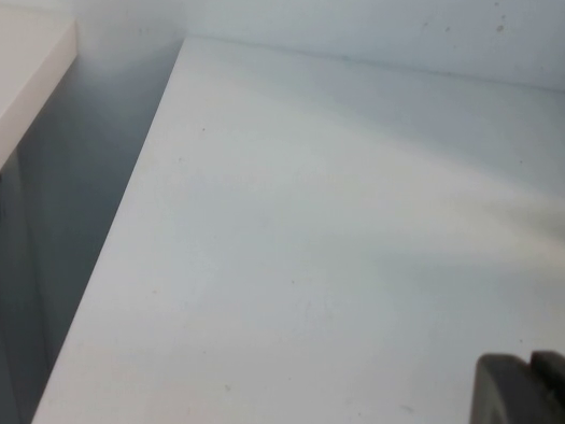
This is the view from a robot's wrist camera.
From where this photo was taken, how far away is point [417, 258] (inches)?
15.0 in
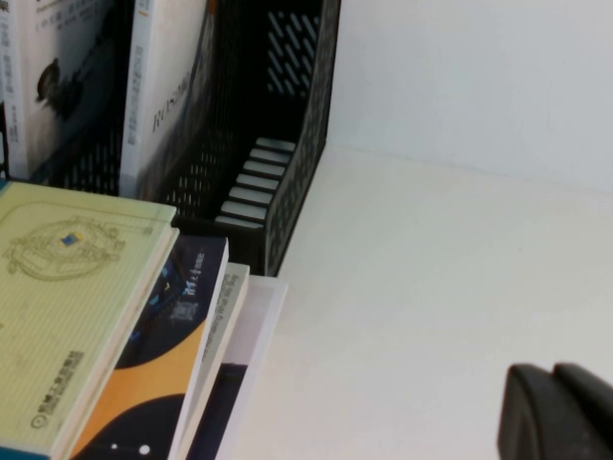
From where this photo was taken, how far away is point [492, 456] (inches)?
16.0 in
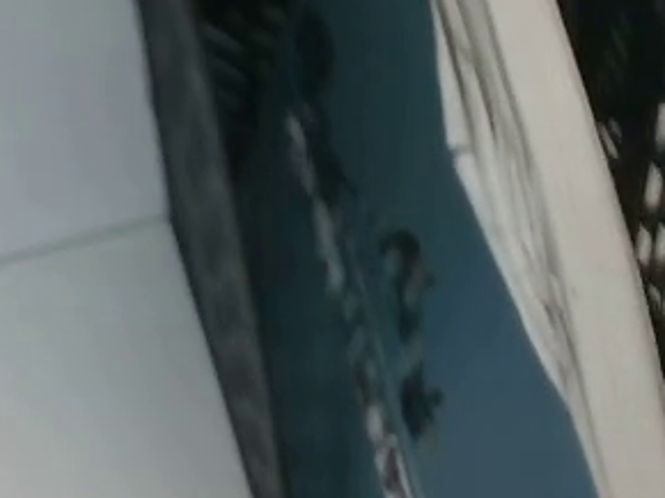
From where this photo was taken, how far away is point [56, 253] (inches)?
23.0 in
